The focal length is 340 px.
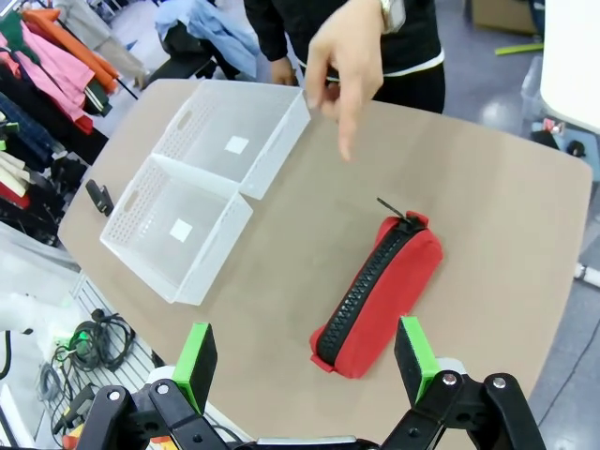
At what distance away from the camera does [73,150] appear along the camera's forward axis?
1729mm

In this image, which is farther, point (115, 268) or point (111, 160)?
point (111, 160)

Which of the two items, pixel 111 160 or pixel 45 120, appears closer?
pixel 111 160

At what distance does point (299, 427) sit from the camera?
42.0 cm

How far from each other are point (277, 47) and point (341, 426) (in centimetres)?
83.2

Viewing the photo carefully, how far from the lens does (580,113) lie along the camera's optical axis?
423mm

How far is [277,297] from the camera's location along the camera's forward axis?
1.682ft

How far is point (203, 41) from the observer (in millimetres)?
1907

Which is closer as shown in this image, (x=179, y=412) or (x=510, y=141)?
(x=179, y=412)

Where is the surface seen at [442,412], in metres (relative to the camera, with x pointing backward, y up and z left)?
(-0.087, -0.054, -0.043)

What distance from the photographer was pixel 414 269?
0.394 meters

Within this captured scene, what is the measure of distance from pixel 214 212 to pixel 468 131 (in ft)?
1.553

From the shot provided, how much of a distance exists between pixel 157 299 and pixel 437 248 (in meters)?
0.502

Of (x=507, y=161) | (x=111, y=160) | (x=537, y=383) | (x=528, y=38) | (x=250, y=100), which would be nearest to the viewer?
(x=507, y=161)

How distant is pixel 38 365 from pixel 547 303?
1.431m

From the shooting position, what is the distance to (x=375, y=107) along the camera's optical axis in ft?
1.913

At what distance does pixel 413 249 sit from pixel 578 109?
1.429ft

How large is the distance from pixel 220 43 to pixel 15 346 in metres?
1.987

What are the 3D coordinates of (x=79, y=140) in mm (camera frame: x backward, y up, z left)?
(-1689, 548, 1318)

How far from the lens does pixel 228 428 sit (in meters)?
0.591

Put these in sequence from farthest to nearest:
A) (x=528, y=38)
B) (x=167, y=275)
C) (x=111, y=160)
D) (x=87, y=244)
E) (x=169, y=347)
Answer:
(x=528, y=38) > (x=111, y=160) > (x=87, y=244) > (x=167, y=275) > (x=169, y=347)

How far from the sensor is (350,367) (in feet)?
1.214

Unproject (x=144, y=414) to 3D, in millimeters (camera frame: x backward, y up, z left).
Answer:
(-92, -59, 50)
